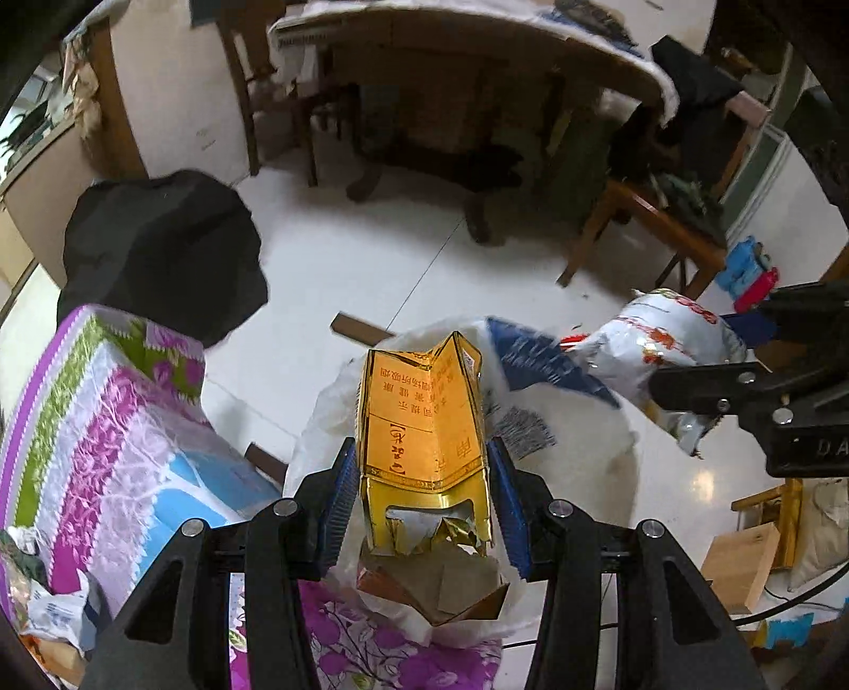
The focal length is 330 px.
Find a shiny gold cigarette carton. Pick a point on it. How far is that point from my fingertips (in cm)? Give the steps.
Where the fingertips would meet: pixel (422, 446), depth ≈ 13.1 cm
Shiny gold cigarette carton: pixel (419, 417), depth ≈ 12.0 cm
Forward = object depth - fingertip depth = 12.0 - 13.1 = -1.1 cm
Right of the fingertips ≈ -0.1 cm
Down from the fingertips ≈ -1.4 cm
Straight-line distance = √(forward² + right² + down²) = √((-1.1)² + (-0.1)² + (-1.4)²) = 1.8 cm
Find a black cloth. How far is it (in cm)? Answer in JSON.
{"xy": [166, 250], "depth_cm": 69.5}
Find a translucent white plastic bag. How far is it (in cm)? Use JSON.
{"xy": [561, 425], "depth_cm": 29.8}
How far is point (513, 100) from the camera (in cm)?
117.1
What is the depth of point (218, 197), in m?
0.857
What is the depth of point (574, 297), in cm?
95.7
